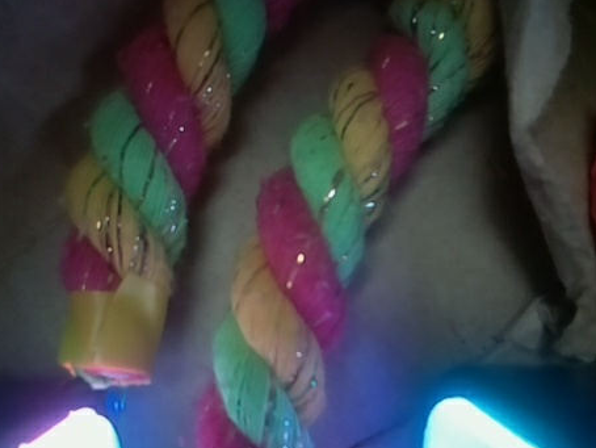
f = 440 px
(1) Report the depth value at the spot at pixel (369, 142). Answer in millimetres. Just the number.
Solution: 66
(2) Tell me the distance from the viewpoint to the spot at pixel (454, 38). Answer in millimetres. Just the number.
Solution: 70
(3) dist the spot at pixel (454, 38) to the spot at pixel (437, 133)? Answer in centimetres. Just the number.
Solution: 1.7
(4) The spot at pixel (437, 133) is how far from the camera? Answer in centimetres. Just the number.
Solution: 8.2
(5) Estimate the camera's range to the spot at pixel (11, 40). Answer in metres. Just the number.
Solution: 0.059
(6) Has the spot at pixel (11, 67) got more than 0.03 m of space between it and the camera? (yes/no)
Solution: yes
